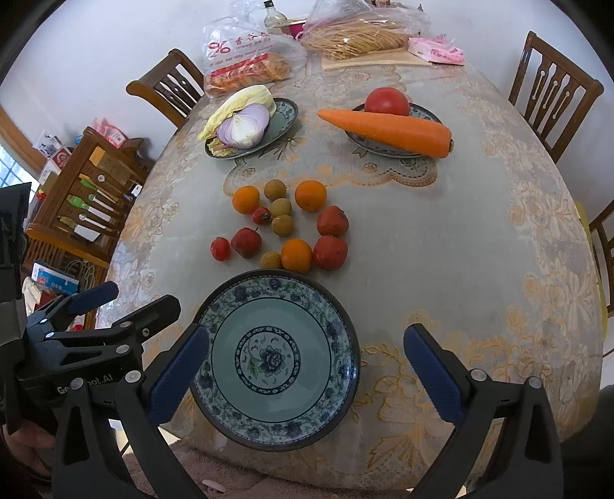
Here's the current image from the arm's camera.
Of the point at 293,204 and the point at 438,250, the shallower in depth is the point at 438,250.
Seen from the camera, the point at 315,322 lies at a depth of 0.211 m.
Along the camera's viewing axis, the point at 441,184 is 0.246 m out.
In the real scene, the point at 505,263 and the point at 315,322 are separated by 0.215 m, point to point.
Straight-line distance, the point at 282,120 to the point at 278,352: 0.360 m.
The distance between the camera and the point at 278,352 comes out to 0.209 m.
